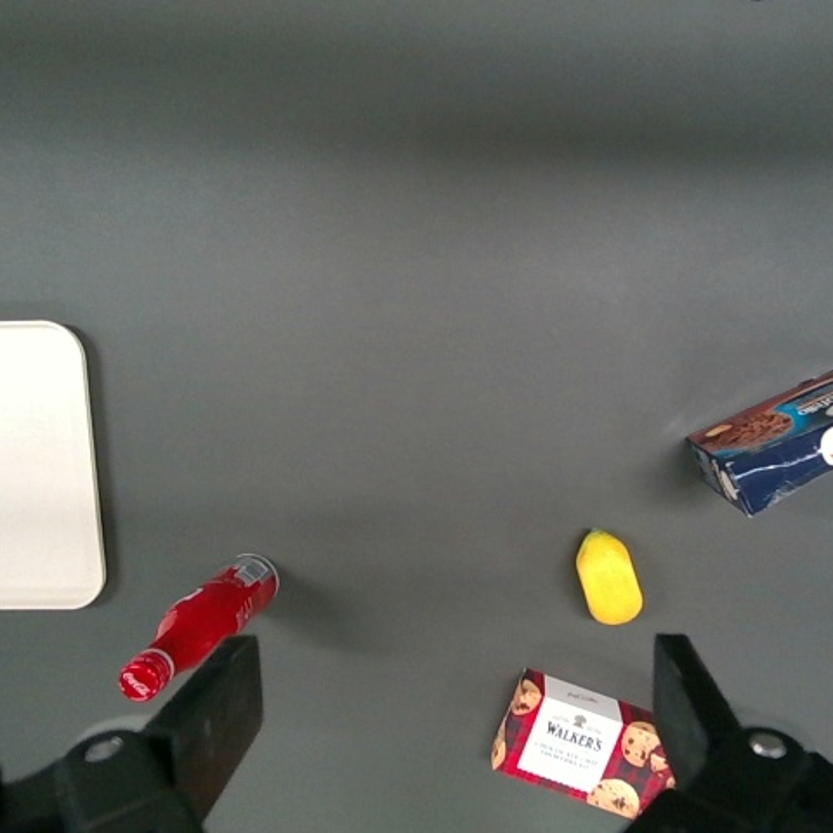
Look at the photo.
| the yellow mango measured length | 83 mm |
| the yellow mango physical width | 44 mm |
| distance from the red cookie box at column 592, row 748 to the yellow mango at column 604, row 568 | 169 mm |
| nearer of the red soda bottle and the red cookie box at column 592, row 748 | The red soda bottle |
